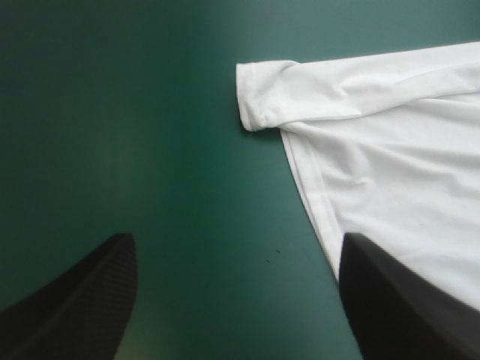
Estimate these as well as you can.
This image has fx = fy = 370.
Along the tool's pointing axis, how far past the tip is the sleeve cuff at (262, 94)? 32.4cm
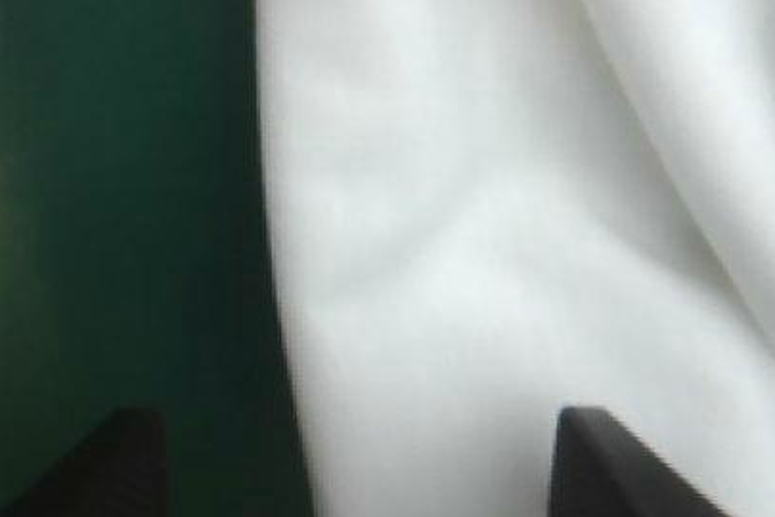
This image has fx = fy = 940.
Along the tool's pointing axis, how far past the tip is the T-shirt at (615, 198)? 3.4cm
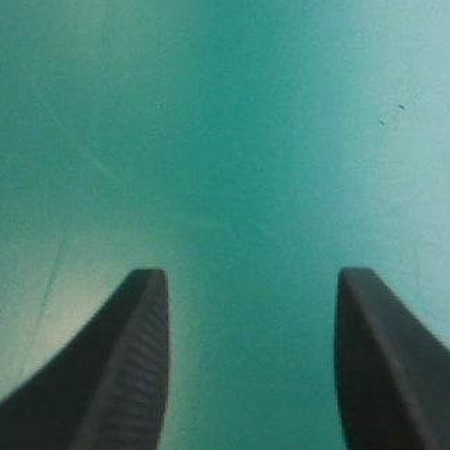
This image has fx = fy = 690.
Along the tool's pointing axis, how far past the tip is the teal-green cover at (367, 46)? 26.7cm
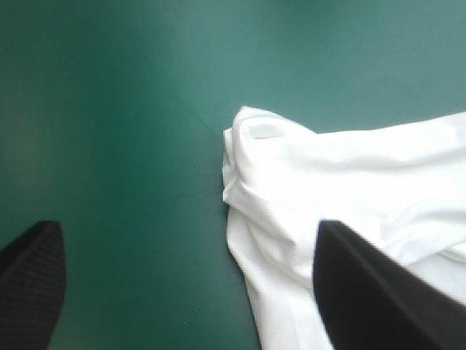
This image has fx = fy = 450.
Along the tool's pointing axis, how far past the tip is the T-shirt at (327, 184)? 26.9cm
